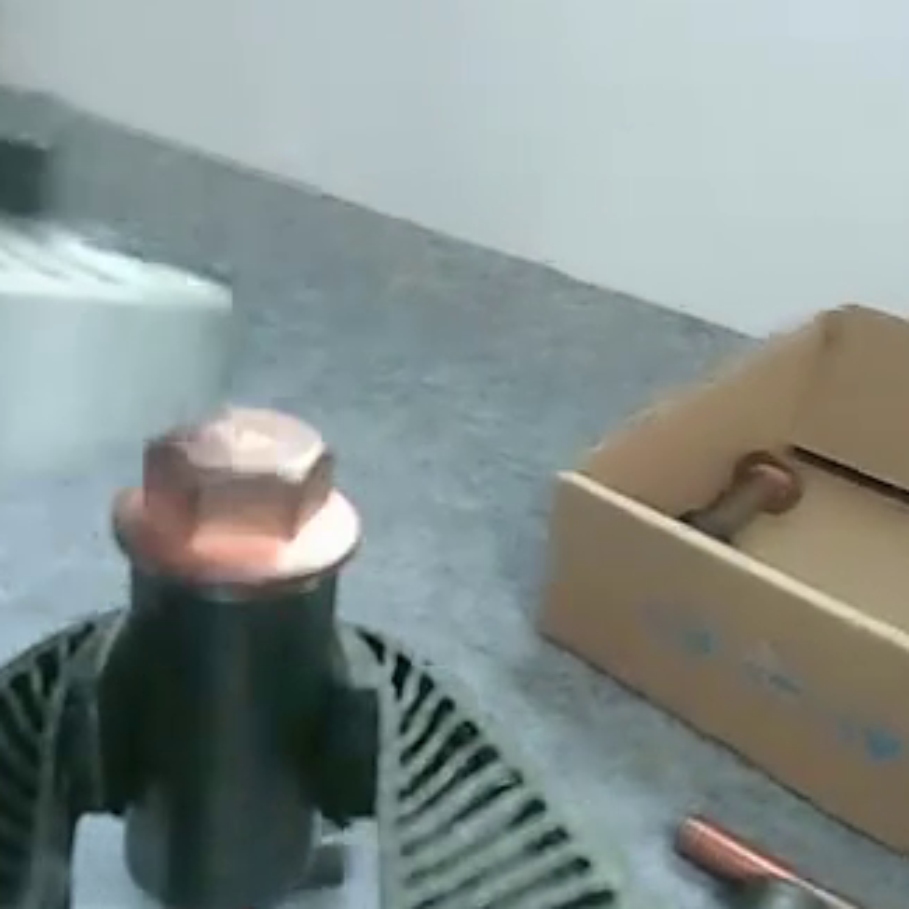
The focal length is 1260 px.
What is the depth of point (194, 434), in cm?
10.8
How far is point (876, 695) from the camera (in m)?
0.268
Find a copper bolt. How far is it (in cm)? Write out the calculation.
Pixel: (236, 507)
Opposite edges: (125, 548), (332, 471)
Span in the image = √((332 − 125)² + (548 − 471)²) = 221 px
Real span ≈ 1.9 cm
Distance = focal length × real span / span in the image = 1260 × 1.9 / 221 = 10.8 cm
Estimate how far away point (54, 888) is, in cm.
8.8
